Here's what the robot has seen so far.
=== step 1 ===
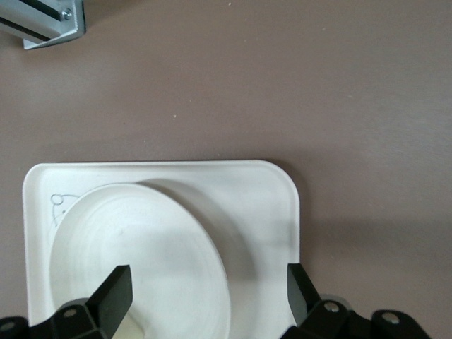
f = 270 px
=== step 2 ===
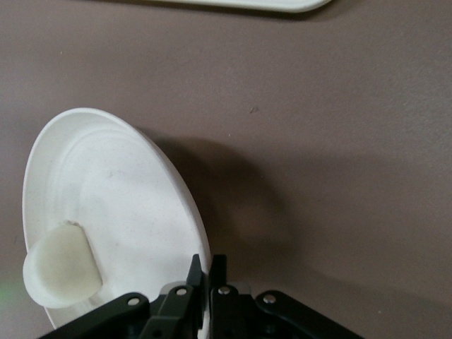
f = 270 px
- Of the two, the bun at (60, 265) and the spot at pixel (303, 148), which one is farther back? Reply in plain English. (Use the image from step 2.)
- The more distant is the bun at (60, 265).
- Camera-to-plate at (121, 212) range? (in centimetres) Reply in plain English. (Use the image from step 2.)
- Somewhere near 19.7 centimeters.
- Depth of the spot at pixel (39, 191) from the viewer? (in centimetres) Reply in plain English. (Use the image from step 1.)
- It's about 31.0 centimeters away.
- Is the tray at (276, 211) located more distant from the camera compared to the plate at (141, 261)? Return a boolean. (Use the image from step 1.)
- false
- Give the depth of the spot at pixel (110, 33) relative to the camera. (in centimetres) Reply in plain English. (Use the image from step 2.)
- 24.4 centimeters.
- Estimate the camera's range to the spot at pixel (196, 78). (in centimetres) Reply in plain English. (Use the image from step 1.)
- The depth is 24.2 centimeters.
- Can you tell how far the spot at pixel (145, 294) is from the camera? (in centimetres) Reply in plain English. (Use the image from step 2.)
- The spot at pixel (145, 294) sits about 19.4 centimeters away.
